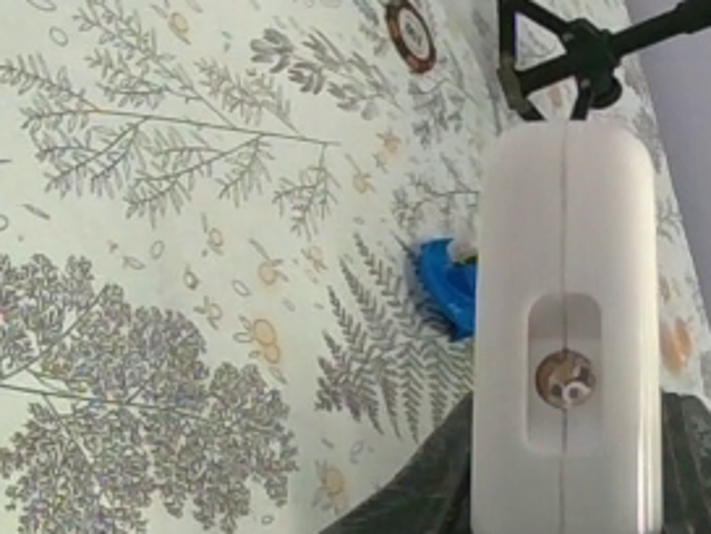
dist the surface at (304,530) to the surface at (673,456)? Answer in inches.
11.6

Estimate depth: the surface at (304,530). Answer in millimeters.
400

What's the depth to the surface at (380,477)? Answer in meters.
0.445

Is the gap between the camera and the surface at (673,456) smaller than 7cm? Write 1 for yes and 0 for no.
0

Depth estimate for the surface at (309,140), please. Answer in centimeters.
48.0

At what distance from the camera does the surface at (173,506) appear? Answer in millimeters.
356

